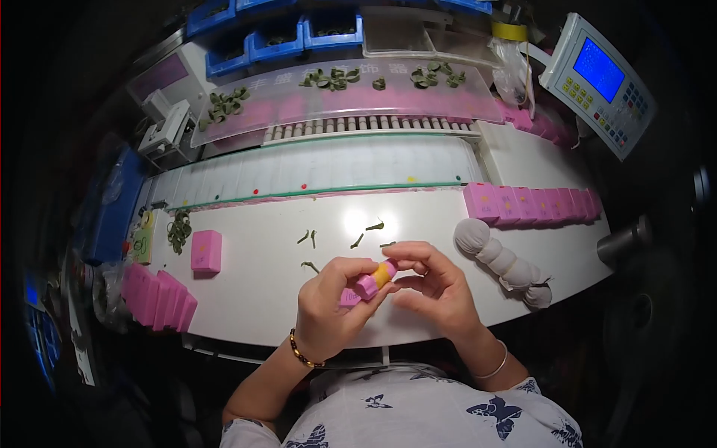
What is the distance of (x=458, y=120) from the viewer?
448 millimetres

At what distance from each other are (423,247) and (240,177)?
37.5cm

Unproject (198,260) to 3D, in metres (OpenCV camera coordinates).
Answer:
(-0.287, 0.064, 0.327)

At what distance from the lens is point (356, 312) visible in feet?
0.704

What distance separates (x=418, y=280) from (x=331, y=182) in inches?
9.06

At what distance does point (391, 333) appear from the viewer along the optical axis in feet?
1.080

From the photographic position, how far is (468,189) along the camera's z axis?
1.235 feet

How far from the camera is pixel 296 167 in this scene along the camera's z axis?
410mm

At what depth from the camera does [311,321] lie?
195 mm

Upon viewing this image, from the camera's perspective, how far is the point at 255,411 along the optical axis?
21.0cm

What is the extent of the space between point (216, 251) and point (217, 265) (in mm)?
26

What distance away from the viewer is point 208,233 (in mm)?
345

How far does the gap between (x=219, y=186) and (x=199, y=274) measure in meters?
0.183

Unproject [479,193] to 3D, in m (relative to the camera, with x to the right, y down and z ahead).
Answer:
(0.209, -0.055, 0.364)

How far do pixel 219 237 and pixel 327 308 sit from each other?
0.294 m

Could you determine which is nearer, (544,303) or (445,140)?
(544,303)

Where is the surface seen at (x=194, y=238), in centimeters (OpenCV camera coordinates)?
(-30.9, 2.6, 34.2)

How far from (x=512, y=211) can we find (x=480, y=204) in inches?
2.78

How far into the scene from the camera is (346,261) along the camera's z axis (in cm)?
20.9
